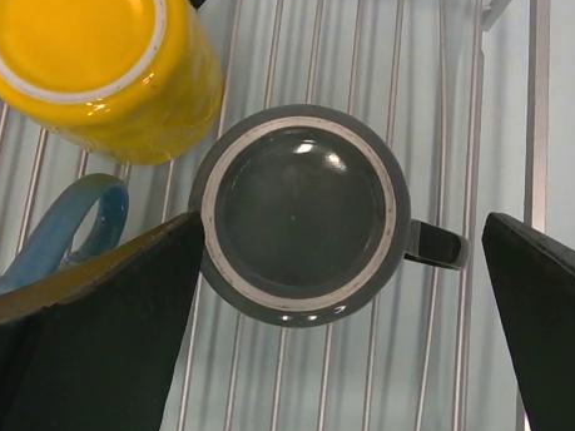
In camera depth, does carrying the dish rack at (370, 387) to the dark mug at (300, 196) take it farther from the lens or closer to the lens?
1: farther
2: closer
-> 2
From the gripper's fingertips, is the blue cup at (41, 256) farther than 2.8 in away in a straight line?
1: No
2: Yes
-> 2
Which side is the yellow cup at (88, 39) on compared to the dark mug in the image, right or left?
1: right
2: left
-> 2
Hey, can you tell whether the dish rack at (370, 387) is left or right of the gripper in this picture?
1: left
2: right
-> 2
Say whether the yellow cup at (88, 39) appears up or down from the dark mug in the image.
1: up
2: down
-> 1
For reaching the yellow cup at (88, 39), does the dish rack at (370, 387) go up or down in the picture?
1: down
2: up
-> 2
